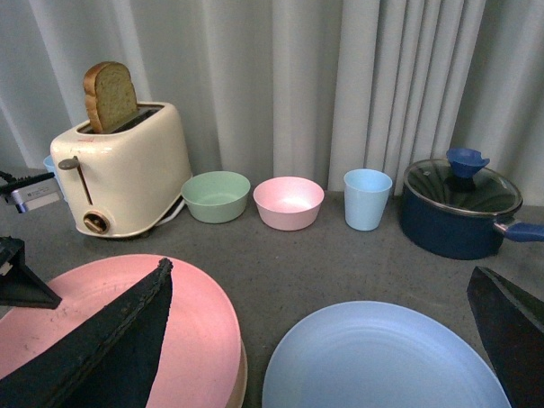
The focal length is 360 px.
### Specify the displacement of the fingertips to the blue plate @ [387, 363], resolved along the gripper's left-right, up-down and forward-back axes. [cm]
9.5 cm right, 26.9 cm down, 16.0 cm forward

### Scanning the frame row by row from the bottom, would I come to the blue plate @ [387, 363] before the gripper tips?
yes

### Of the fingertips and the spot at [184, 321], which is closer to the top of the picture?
the fingertips

